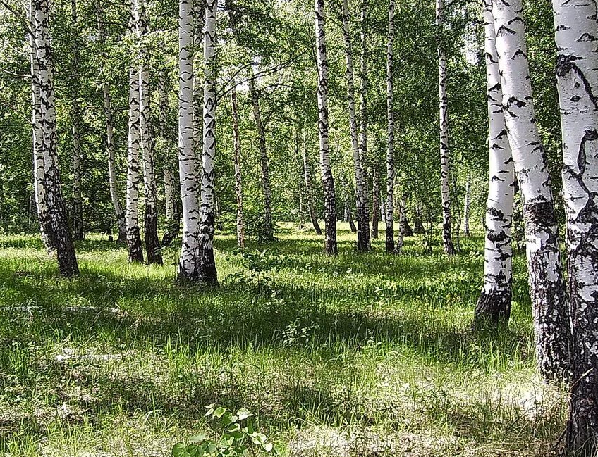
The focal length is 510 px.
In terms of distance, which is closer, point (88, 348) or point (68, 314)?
point (88, 348)

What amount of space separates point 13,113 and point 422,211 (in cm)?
2177

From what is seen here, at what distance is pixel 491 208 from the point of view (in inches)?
267

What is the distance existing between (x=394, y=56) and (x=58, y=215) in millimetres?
14104

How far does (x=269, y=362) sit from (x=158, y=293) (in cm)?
407

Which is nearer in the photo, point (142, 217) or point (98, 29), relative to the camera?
point (98, 29)

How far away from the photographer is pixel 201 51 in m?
10.2

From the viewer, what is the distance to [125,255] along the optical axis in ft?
53.0

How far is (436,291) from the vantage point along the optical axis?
30.1ft

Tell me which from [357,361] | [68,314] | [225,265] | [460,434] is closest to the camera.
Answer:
[460,434]

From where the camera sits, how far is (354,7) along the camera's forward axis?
2106 cm

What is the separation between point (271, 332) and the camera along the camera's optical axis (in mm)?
6949

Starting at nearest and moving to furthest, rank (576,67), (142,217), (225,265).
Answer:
1. (576,67)
2. (225,265)
3. (142,217)

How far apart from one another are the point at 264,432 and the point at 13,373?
2894 mm

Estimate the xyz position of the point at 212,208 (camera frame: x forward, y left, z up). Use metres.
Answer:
(10.35, 1.75, 0.42)

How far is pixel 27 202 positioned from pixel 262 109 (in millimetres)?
23793

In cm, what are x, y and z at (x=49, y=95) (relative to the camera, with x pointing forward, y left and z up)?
(1063, 527, 282)

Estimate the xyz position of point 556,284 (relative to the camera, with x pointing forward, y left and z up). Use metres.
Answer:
(5.02, -2.47, -0.53)

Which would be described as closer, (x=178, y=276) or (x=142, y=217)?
(x=178, y=276)

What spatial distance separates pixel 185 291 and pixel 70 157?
2387cm

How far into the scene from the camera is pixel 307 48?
17.3 metres

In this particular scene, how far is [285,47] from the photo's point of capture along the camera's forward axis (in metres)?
14.9

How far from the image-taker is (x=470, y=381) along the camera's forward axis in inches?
208
